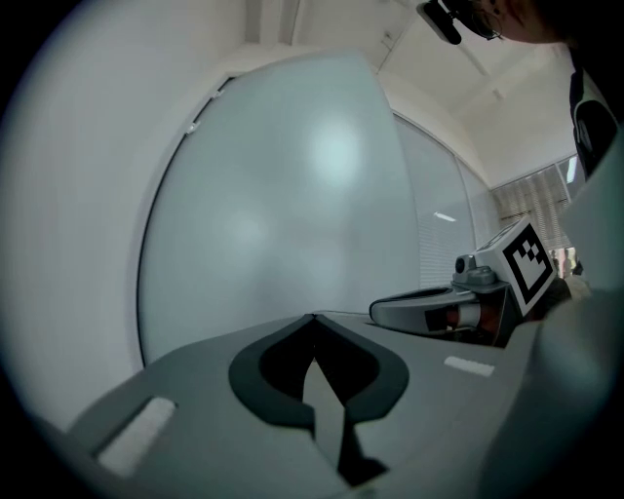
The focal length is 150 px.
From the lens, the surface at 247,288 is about 479mm away.
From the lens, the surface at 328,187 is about 613mm away.
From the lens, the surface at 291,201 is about 564mm away.
